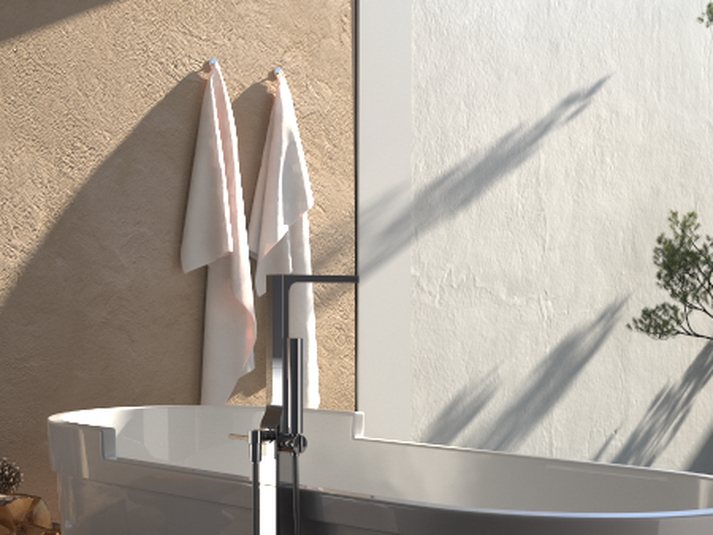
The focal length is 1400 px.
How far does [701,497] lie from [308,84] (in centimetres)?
351

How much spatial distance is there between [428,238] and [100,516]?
11.6ft

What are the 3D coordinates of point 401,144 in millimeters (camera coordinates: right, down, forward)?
(209, -578, 6679)

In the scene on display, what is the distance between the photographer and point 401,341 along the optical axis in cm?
666

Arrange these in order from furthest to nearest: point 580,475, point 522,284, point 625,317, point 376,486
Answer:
point 625,317, point 522,284, point 376,486, point 580,475

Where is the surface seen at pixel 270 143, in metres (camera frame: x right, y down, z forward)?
(-0.38, -0.54, 6.09)

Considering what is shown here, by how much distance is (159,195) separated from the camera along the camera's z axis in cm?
571

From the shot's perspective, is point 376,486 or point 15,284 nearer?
point 376,486

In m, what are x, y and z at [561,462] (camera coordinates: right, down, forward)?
(0.50, 0.48, 3.51)

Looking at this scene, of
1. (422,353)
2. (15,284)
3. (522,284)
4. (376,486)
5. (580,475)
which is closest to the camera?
(580,475)

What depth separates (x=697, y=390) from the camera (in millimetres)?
8341

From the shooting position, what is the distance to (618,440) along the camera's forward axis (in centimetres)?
781

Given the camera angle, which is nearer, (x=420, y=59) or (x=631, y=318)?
(x=420, y=59)

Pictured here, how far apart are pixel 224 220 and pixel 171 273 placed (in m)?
0.31

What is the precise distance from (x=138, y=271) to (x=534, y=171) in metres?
2.55

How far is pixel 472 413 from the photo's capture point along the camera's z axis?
700 cm

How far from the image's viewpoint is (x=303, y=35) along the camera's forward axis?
627 centimetres

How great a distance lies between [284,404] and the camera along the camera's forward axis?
2906 millimetres

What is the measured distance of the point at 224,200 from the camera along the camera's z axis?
5772 millimetres

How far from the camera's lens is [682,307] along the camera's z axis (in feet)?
27.0

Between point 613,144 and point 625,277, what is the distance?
0.73 metres

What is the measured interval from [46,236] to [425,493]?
217cm

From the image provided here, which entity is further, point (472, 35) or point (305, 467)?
point (472, 35)
